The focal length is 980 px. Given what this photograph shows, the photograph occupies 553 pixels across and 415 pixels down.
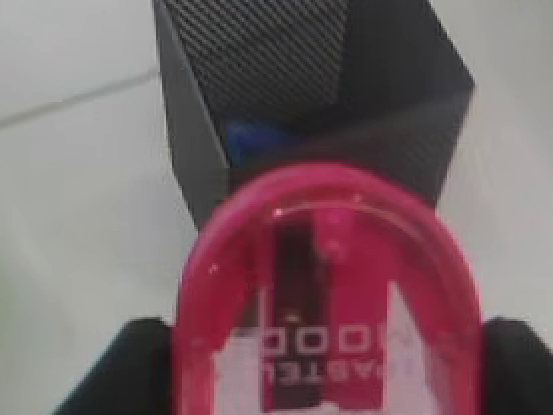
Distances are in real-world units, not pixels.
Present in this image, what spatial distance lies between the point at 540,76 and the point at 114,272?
18.3 centimetres

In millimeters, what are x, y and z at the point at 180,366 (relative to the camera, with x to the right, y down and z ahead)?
(-11, 18, 117)

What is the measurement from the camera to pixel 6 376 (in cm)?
32.5

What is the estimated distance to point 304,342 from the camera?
0.119m

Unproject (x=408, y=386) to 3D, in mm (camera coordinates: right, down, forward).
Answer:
(16, 21, 120)

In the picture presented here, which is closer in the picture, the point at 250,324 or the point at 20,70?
the point at 250,324

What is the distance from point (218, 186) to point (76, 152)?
113 millimetres

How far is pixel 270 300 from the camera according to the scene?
0.118 metres

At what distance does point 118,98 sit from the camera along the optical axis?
0.374 m

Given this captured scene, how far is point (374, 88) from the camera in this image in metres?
0.324

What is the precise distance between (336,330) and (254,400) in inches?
0.51

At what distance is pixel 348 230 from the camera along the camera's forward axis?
0.117 meters

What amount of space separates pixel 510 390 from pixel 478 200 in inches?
10.49

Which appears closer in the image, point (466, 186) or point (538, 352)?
point (538, 352)

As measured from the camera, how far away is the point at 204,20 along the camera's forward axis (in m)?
0.298

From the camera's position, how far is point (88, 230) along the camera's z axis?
0.349 m

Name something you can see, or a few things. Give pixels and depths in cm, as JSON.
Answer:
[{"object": "pink pencil sharpener", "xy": [328, 338], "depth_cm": 11.9}, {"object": "black pen holder", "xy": [308, 48], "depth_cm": 33.2}]

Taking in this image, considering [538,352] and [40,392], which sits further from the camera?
[40,392]
